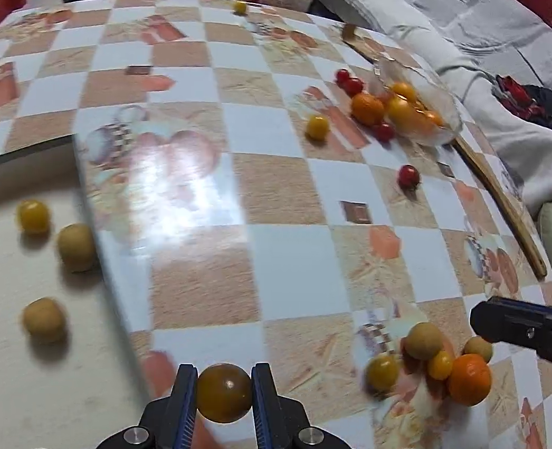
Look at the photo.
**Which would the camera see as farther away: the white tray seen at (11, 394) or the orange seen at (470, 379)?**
The orange is deeper.

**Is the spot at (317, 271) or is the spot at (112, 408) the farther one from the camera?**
That's the spot at (317, 271).

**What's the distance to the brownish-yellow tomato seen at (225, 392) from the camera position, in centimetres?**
That's 10 cm.

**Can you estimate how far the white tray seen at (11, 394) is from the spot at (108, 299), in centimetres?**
That's roughly 8 cm.

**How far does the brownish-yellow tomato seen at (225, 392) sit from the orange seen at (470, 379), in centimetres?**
Just about 18 cm.

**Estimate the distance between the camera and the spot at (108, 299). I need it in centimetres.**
Close to 16 cm.

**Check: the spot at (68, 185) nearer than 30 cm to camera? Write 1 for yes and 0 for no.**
1

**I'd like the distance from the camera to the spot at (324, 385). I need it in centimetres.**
Around 18 cm.

